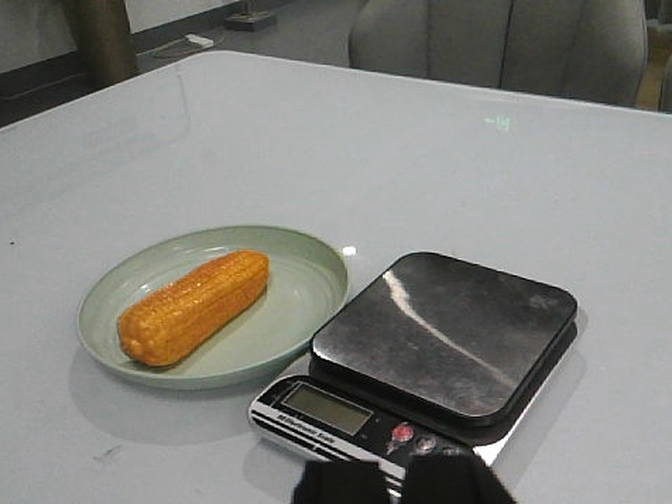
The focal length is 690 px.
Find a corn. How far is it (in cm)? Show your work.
Pixel: (161, 331)
Opposite edges: (179, 278), (214, 333)
Size in the image = sqrt((214 - 179)**2 + (333 - 278)**2) = 65 px
Physical size ~ 4.6 cm
Depth = focal length * physical size / size in the image = 690 * 4.6 / 65 = 48.8 cm
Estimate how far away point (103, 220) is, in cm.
67.8
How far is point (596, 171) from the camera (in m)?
0.702
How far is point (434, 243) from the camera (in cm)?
60.5
